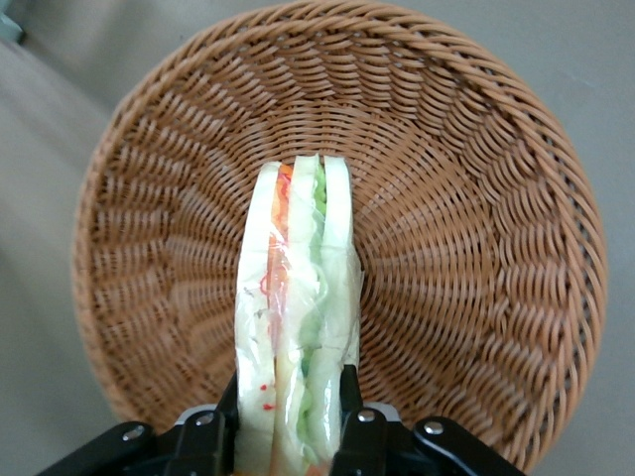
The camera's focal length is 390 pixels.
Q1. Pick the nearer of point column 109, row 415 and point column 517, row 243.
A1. point column 517, row 243

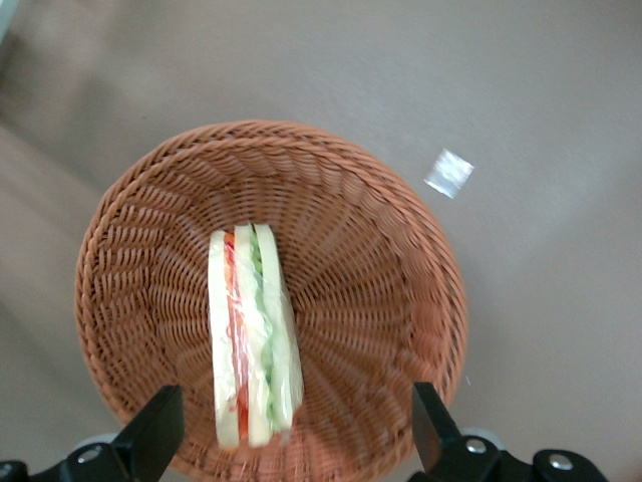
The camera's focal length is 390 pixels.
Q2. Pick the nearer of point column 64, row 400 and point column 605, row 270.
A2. point column 605, row 270

